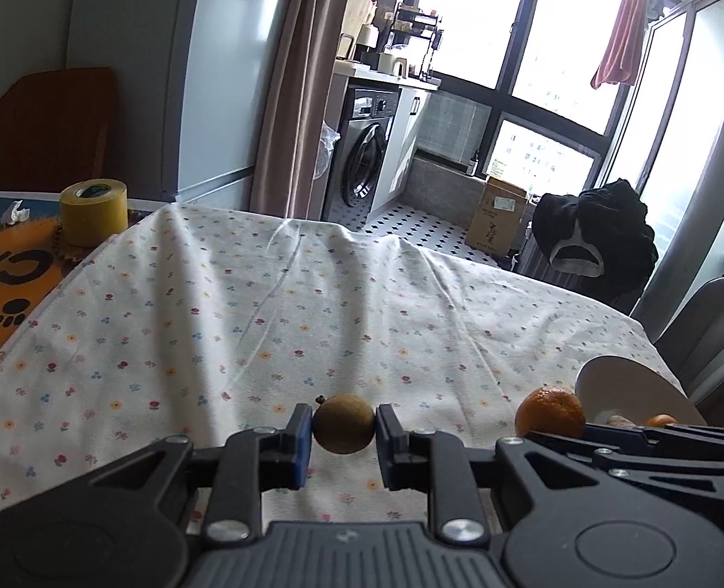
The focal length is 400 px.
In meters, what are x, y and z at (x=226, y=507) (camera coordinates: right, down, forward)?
(-0.025, 0.039, 0.063)

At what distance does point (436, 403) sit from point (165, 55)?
0.88 metres

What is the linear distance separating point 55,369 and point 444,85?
285.6 centimetres

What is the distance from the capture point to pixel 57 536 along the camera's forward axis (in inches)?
1.70

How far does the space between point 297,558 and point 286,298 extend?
307 mm

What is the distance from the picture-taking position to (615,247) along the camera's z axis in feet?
3.39

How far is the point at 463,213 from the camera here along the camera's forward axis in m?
2.69

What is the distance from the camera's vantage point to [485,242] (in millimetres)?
2443

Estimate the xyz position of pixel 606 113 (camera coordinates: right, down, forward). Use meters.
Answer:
(1.637, -1.230, 2.121)

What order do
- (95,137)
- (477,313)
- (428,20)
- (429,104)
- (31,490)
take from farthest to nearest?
(429,104)
(428,20)
(95,137)
(477,313)
(31,490)

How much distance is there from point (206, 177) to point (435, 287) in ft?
2.45

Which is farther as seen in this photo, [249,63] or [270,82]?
[270,82]

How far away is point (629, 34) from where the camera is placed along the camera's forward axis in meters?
1.31

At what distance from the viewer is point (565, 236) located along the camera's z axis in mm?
1124

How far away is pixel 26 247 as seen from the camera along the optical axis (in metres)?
0.32

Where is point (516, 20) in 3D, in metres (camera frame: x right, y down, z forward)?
(1.040, -1.839, 2.070)

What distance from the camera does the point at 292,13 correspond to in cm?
89.8

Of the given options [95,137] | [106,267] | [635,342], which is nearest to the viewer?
[106,267]

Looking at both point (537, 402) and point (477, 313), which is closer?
point (537, 402)

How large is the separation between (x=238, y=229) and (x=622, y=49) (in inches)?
80.85

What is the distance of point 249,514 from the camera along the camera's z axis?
0.06 meters

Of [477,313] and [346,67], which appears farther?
[346,67]

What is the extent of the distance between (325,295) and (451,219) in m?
2.52
